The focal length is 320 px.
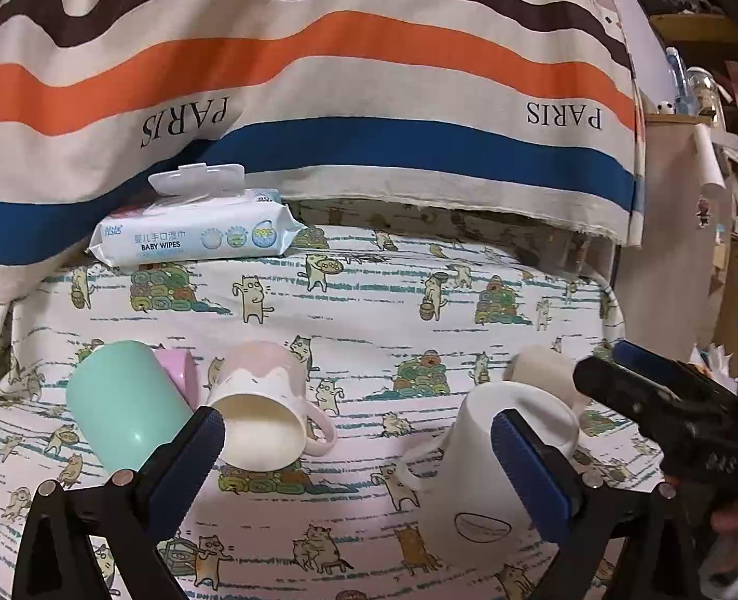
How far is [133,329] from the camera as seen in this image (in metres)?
0.275

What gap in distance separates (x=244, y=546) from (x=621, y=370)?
0.243m

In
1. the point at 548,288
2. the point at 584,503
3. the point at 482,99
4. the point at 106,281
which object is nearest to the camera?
the point at 584,503

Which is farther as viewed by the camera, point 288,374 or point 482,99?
point 482,99

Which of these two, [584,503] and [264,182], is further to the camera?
[264,182]

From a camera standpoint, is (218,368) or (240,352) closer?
(240,352)

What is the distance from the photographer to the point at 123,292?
260 millimetres

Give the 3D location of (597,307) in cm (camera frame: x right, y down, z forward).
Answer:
(42.7, 0.8, 48.4)

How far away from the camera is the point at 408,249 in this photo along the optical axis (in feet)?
1.414

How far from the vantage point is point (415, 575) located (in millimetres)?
147

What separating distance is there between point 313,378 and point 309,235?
18.4 centimetres

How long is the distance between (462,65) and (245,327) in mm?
419

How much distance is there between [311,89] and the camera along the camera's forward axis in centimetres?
29.8

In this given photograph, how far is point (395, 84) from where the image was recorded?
1.066 feet

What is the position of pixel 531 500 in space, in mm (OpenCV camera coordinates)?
(48, 57, 71)

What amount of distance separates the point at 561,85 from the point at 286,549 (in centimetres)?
61.5

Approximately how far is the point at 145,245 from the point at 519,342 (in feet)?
1.567

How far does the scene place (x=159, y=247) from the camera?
0.823ft

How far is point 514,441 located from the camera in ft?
0.293

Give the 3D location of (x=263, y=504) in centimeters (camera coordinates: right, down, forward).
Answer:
(-7.8, 15.2, 19.3)

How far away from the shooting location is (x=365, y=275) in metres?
0.339

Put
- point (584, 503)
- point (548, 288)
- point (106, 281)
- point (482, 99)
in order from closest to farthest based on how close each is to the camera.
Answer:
point (584, 503), point (106, 281), point (482, 99), point (548, 288)

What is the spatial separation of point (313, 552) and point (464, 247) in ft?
1.459
